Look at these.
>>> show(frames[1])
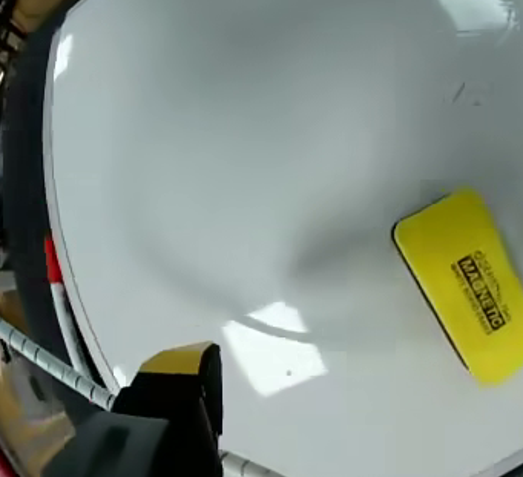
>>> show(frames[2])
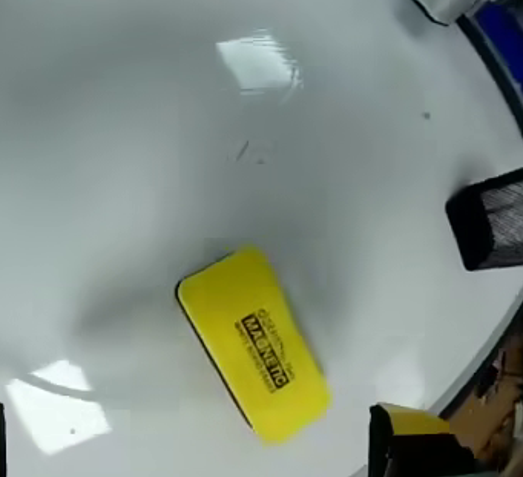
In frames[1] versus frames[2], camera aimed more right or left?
left

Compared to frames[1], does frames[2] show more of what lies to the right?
yes

